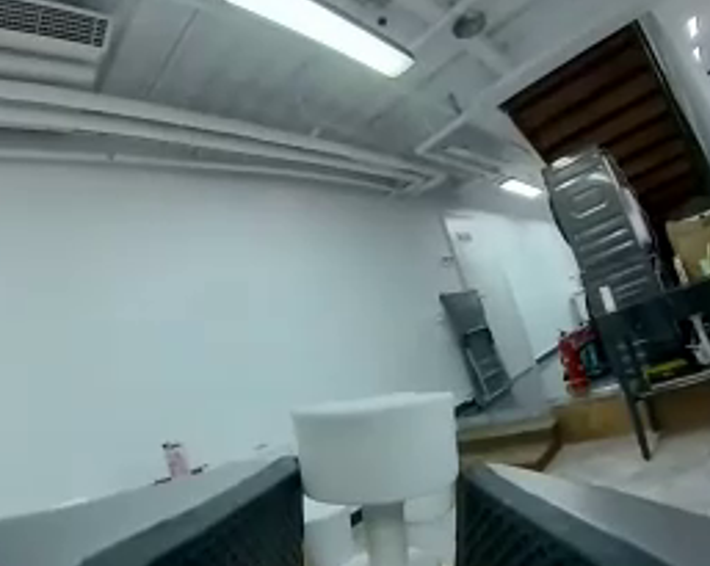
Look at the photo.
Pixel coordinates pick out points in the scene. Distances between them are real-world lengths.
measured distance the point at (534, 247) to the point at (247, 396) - 16.5 ft.
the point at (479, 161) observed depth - 13.2 ft.
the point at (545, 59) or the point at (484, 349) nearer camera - The point at (545, 59).
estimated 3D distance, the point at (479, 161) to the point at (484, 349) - 6.2 ft.
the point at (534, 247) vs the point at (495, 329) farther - The point at (534, 247).
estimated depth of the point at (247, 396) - 7.8 ft.
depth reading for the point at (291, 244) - 9.8 ft.
